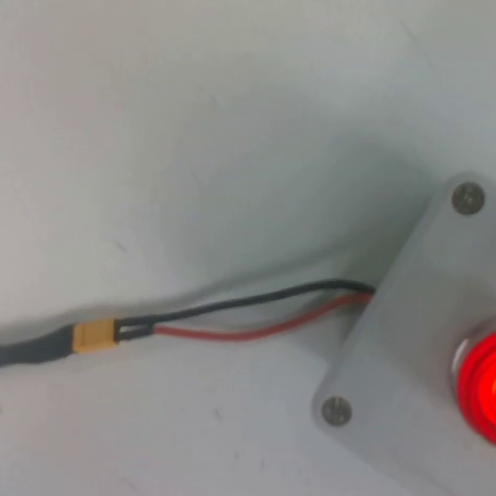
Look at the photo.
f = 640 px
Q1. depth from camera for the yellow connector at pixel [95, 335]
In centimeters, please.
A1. 23.4 cm

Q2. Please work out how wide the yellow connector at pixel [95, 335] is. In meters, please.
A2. 0.010 m

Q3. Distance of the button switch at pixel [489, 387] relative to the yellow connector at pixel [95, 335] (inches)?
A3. 6.0 in

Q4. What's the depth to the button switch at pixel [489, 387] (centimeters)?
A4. 13.6 cm

